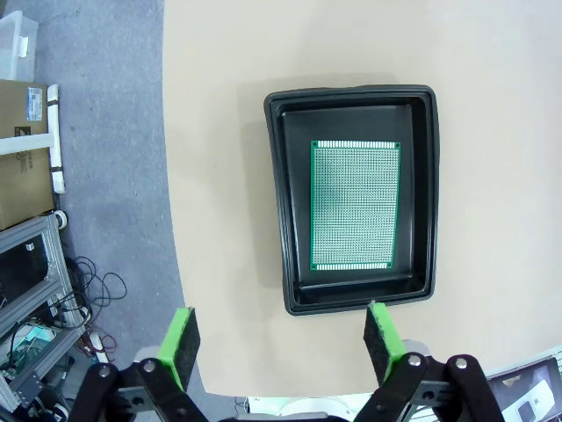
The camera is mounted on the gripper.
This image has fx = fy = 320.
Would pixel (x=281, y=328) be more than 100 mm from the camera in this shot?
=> yes
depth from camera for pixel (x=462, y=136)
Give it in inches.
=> 10.1 in
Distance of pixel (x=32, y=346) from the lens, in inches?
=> 48.2 in
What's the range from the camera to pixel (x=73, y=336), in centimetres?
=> 118.5 cm
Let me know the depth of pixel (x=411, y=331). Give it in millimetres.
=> 313 mm
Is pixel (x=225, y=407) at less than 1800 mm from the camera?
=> yes
